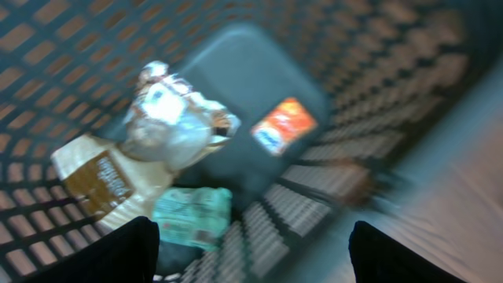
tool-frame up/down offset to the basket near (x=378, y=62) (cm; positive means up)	3.1
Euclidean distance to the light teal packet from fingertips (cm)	25.0
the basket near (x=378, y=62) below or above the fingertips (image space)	above
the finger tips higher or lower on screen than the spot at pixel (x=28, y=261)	higher
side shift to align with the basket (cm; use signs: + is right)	12.9
